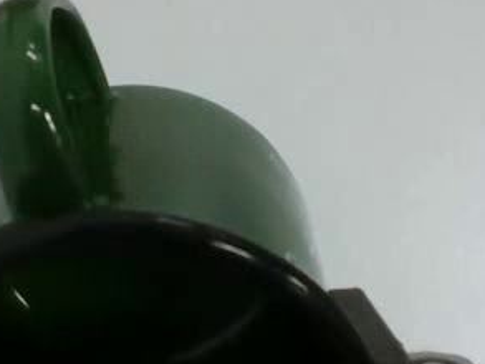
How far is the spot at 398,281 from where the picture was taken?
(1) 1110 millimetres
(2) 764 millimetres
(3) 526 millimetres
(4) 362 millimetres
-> (4)
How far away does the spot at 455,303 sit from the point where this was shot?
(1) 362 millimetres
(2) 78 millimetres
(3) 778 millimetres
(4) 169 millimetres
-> (1)
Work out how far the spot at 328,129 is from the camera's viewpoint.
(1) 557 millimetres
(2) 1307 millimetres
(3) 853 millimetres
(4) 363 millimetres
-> (4)
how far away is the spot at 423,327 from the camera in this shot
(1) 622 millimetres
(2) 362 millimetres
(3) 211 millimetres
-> (2)
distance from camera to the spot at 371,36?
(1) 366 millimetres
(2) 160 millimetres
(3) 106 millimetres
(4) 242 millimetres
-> (1)
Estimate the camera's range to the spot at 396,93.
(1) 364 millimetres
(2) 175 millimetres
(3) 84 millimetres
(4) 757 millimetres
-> (1)
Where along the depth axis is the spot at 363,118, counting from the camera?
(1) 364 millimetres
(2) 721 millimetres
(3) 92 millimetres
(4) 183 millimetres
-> (1)
